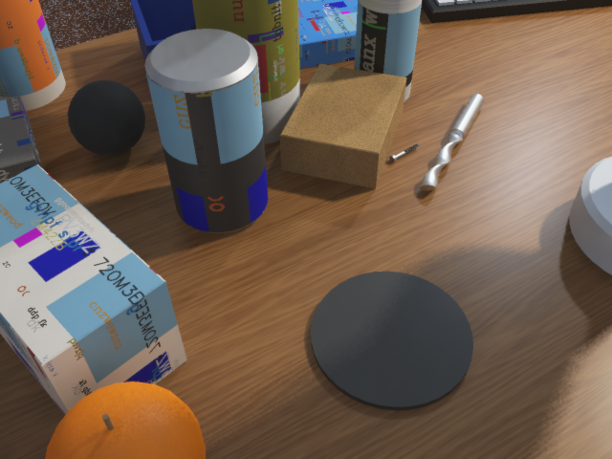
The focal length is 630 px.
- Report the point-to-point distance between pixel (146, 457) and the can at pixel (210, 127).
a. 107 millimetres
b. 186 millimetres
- b.
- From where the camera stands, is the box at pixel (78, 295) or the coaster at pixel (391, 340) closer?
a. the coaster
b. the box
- b.
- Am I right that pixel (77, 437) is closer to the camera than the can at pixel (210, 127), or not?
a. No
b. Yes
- b.
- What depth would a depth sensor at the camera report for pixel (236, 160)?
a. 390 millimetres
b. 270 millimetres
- a.
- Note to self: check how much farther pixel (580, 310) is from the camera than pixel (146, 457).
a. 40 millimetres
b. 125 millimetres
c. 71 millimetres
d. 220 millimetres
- b.
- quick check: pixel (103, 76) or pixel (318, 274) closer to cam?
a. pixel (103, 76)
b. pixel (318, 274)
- b.
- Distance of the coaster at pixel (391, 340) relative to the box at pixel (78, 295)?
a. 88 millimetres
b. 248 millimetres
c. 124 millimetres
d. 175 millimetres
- d.
